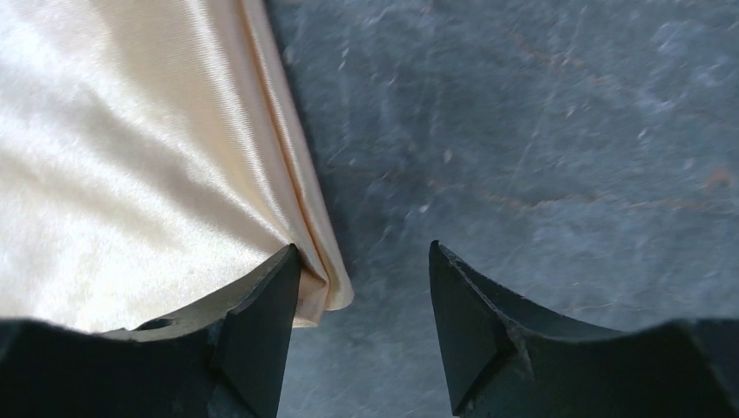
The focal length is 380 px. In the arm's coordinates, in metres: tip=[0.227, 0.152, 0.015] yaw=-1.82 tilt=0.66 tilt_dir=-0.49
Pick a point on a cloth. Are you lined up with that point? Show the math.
Cloth: pixel (160, 191)
Going straight down, the gripper lands at: (359, 243)
Offset right in the picture: about -0.075 m
Offset up in the picture: about 0.025 m
Picture right, in the arm's axes = (cos(yaw), sin(yaw)) = (cos(-1.82), sin(-1.82)) = (-0.247, -0.969)
Picture up, in the arm's axes = (-sin(yaw), cos(yaw)) = (0.969, -0.247)
Move = offset right * picture right + offset up * picture up = -0.075 * (-0.247, -0.969) + 0.025 * (0.969, -0.247) = (0.043, 0.066) m
Target = tip + move = (0.227, 0.152) + (0.043, 0.066) = (0.270, 0.218) m
Distance to move = sqrt(0.043^2 + 0.066^2) = 0.079 m
Lined up (within 0.02 m)? 0.079 >= 0.02, so no
